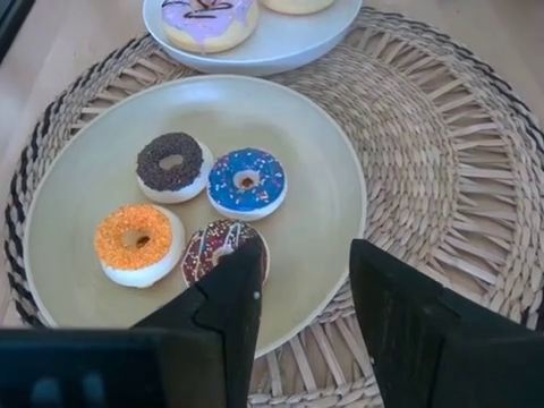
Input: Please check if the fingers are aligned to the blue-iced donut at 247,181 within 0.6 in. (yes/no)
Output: no
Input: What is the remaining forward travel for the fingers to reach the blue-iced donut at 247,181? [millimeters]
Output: 118
